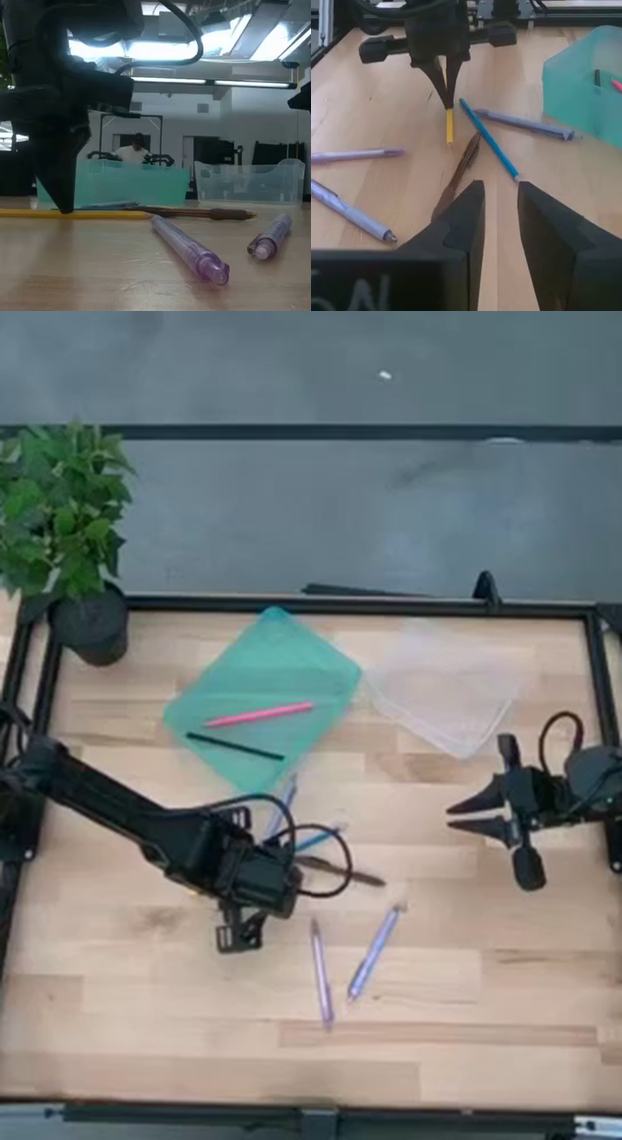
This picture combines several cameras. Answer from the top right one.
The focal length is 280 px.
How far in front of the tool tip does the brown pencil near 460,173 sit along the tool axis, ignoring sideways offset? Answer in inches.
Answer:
7.1 inches.
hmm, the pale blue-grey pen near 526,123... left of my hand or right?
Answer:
Right.
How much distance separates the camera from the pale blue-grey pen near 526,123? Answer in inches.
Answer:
14.0 inches.
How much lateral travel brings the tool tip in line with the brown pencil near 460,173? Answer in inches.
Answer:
1.0 inches to the left.
